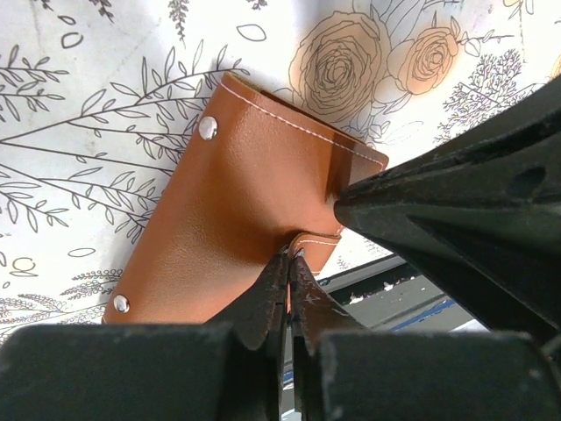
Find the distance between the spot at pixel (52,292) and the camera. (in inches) Roughly 5.2 inches from the viewpoint.
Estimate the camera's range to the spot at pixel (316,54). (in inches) Depth: 4.8 inches.
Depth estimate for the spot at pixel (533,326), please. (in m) It's 0.102 metres away.
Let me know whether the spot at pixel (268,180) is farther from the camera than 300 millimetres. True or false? false
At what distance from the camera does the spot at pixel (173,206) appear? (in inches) Somewhere near 4.7 inches.
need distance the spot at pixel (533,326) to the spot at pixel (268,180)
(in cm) Around 8.9 centimetres.
